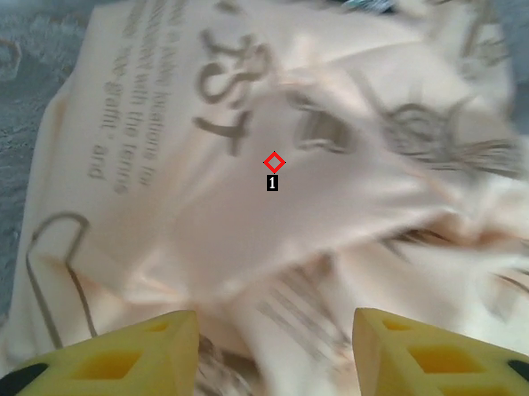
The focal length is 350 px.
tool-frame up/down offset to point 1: 1.1 inches up
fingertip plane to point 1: 2.1 inches
